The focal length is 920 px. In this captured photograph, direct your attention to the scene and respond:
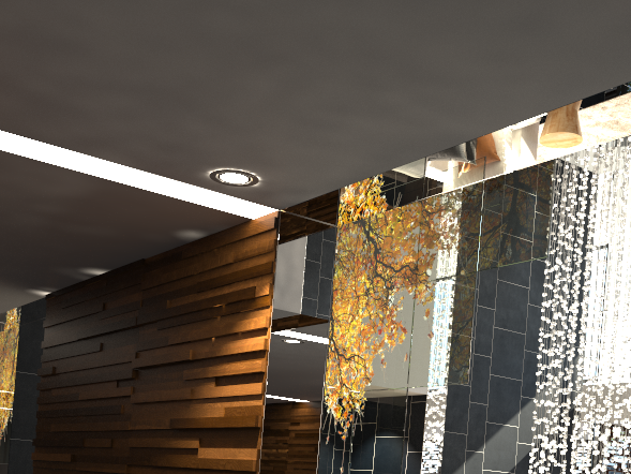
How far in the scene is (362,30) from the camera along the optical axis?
101 inches

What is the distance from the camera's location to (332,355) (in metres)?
5.61

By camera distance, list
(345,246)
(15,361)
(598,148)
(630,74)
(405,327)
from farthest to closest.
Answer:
(598,148) > (15,361) > (345,246) > (405,327) > (630,74)

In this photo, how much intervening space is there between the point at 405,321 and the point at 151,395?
1.45 m

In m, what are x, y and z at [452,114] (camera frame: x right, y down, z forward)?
(0.42, -0.35, 3.02)

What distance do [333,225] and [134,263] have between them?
4.65ft

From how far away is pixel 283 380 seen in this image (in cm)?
393

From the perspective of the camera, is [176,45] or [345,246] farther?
[345,246]

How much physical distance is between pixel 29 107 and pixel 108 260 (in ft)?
6.73

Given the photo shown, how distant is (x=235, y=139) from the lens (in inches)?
132

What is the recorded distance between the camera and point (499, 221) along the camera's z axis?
15.6ft

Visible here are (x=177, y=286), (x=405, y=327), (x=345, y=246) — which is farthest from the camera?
(x=345, y=246)

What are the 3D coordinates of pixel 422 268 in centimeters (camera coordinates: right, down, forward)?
(58, 18, 512)

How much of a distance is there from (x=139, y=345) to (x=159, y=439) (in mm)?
594

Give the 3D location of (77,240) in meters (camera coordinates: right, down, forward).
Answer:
(-1.21, 0.02, 4.83)

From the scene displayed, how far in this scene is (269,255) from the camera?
405 centimetres

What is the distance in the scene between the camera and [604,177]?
10.6 meters

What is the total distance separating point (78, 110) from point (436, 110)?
45.6 inches

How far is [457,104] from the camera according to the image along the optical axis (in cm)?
295

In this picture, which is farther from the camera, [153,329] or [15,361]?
[15,361]

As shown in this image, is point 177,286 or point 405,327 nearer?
point 177,286

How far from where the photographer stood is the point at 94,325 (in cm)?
552

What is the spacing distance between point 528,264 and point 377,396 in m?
6.69
